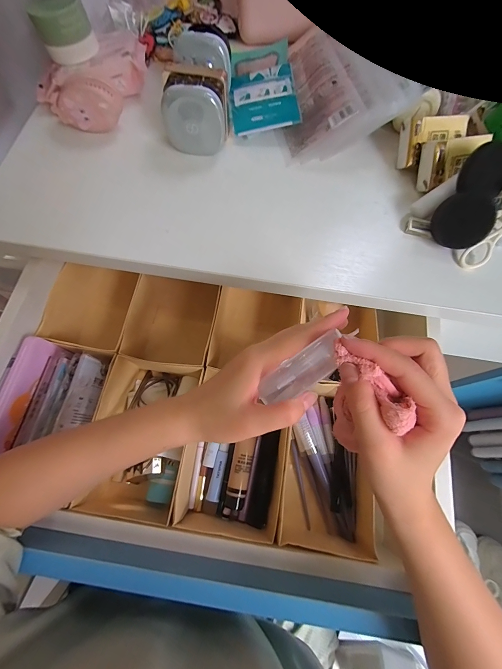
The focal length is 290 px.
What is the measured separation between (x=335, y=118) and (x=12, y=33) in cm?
49.7

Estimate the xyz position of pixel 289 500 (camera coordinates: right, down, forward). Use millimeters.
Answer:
(53, 229, 399)

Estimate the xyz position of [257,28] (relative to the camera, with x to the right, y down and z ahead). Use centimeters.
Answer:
(1.0, -46.2, 43.6)

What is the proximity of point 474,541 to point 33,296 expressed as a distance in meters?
1.23

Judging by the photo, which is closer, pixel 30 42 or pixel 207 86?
pixel 207 86

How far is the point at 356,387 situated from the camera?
0.18 meters

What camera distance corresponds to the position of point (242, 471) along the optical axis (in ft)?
1.19

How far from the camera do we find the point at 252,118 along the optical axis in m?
0.39

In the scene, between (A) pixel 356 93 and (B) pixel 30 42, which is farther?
(B) pixel 30 42

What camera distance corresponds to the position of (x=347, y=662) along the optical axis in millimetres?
489

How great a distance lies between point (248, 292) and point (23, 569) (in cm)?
41.8

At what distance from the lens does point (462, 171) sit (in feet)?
1.03

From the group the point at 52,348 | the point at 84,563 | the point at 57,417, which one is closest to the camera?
the point at 84,563

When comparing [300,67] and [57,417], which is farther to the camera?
[300,67]

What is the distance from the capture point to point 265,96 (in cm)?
40.1

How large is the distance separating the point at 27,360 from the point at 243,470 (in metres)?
0.29

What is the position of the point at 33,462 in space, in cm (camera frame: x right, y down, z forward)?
(-18.2, 10.7, 24.2)

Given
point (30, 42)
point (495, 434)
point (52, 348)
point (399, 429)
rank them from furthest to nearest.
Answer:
point (495, 434) > point (30, 42) > point (52, 348) > point (399, 429)

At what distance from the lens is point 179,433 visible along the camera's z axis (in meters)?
0.22

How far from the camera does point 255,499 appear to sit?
376mm

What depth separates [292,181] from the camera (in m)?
0.38

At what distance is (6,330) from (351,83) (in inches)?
20.51

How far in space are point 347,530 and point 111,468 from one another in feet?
1.02
